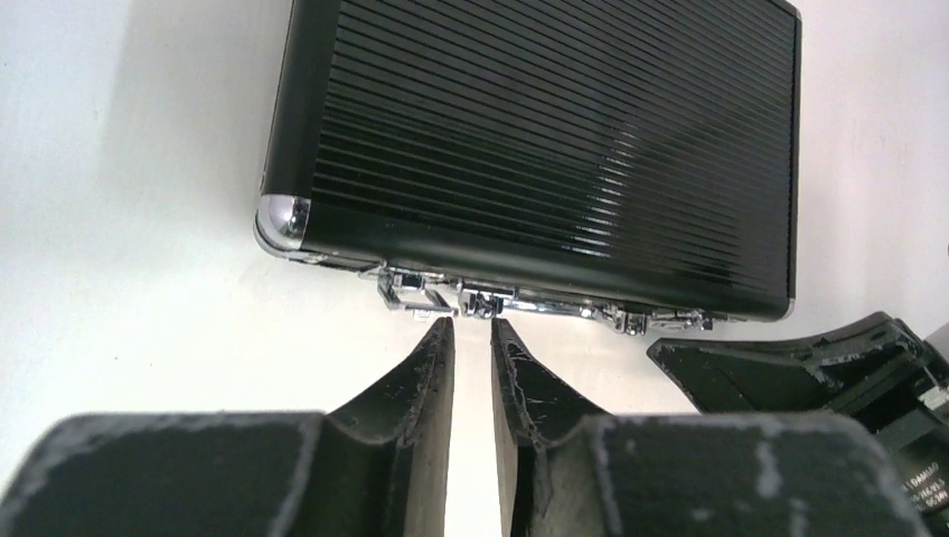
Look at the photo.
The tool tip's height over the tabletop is 10.1 centimeters.
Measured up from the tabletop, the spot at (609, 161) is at 6.4 centimeters.
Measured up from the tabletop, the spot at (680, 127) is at 6.4 centimeters.
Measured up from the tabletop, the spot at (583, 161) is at 6.4 centimeters.
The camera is 23.5 centimeters above the tabletop.
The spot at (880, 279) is 0.0 centimeters above the tabletop.
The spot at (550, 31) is 6.3 centimeters above the tabletop.
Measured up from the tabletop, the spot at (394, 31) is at 6.3 centimeters.
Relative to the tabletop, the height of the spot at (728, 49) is 6.5 centimeters.
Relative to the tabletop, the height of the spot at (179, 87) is 0.0 centimeters.
